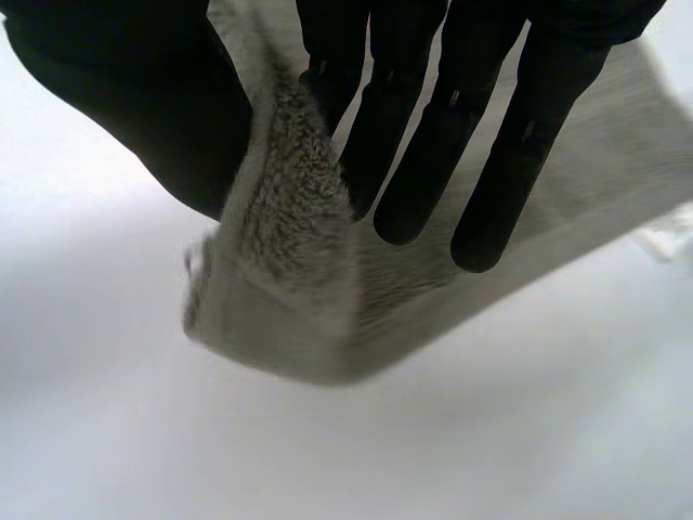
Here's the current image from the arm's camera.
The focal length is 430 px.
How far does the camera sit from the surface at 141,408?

9.0 inches

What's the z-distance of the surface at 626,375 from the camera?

9.9 inches

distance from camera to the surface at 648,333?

10.1 inches

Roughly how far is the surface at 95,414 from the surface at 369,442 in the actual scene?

5.8 inches

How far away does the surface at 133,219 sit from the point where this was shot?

9.6 inches

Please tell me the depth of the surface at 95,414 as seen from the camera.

8.9 inches

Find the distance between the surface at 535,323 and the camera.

9.9 inches

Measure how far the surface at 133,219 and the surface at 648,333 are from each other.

12.3 inches

